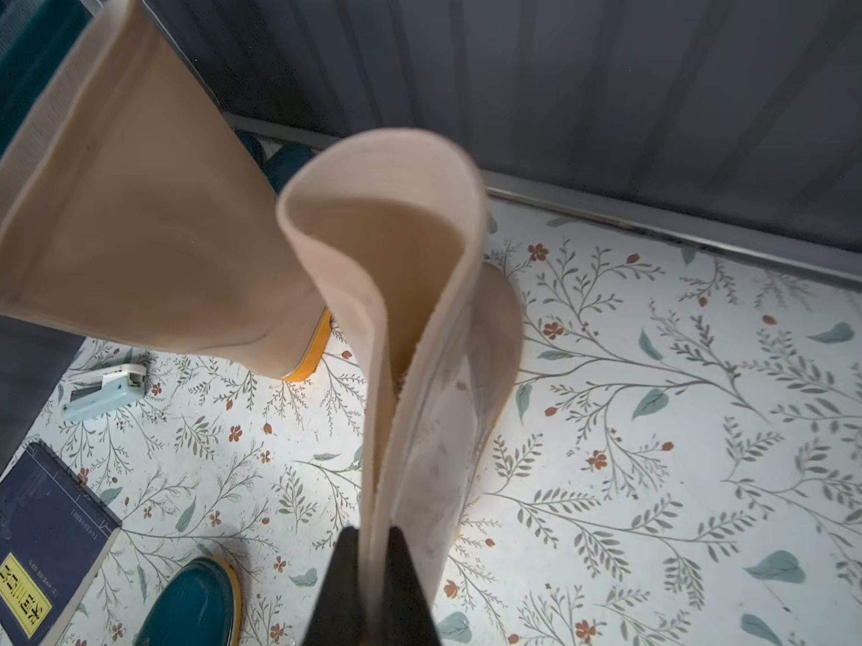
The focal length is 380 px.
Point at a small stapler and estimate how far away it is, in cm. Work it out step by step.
Pixel: (105, 387)
Edge pixels: (100, 368), (109, 410)
Apparent size = √((109 - 100)² + (410 - 368)²) = 43 px
Actual size ≈ 4.9 cm
Depth = focal length · actual size / apparent size = 380 · 4.9 / 43 = 43.3 cm
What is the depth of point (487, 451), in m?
0.328
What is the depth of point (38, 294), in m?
0.181
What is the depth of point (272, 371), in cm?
35.1
